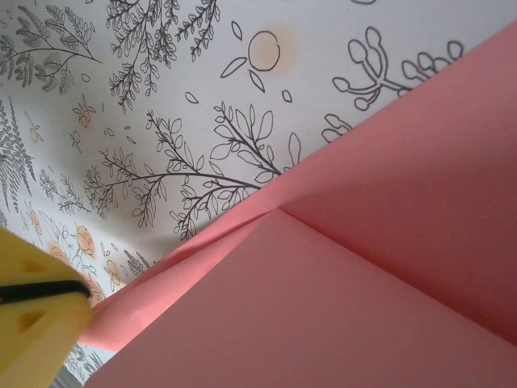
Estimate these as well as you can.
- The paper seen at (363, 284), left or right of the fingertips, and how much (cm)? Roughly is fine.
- My estimate is 2 cm to the right.
